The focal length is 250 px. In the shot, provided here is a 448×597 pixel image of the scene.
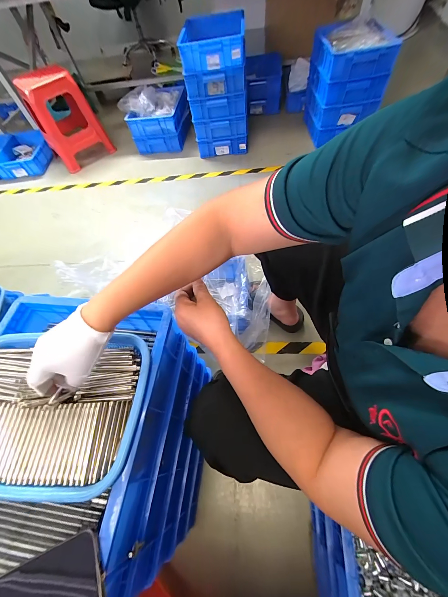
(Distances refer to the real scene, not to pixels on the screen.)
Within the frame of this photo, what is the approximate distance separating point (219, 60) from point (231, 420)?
4.720ft

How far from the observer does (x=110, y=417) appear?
348 millimetres

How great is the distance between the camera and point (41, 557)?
269 millimetres

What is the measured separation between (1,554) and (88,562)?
0.549 ft

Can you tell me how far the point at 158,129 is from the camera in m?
1.450

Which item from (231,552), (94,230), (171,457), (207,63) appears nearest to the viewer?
(171,457)

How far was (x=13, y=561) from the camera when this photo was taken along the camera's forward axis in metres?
0.318

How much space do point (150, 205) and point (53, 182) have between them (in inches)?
27.82

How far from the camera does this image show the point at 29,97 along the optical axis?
4.194ft

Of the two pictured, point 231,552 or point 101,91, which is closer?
point 231,552

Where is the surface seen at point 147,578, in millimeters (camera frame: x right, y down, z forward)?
(-119, 437, 391)

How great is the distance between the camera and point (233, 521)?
0.657m

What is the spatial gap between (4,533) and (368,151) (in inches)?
24.42

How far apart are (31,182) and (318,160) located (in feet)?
6.219

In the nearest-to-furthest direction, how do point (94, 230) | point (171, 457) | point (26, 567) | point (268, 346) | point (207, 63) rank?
point (26, 567), point (171, 457), point (268, 346), point (207, 63), point (94, 230)

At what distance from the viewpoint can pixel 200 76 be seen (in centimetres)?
114.2

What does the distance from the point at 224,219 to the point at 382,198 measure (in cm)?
17.2

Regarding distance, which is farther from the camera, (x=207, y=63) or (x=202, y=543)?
(x=207, y=63)

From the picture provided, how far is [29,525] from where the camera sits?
1.120 feet

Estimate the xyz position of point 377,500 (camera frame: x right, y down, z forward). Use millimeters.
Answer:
(127, 167, 208)

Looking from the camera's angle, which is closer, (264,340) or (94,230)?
(264,340)

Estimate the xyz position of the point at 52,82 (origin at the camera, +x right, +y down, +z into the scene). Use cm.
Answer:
(-87.7, -110.5, 128.2)

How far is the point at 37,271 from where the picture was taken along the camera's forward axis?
1.190 m
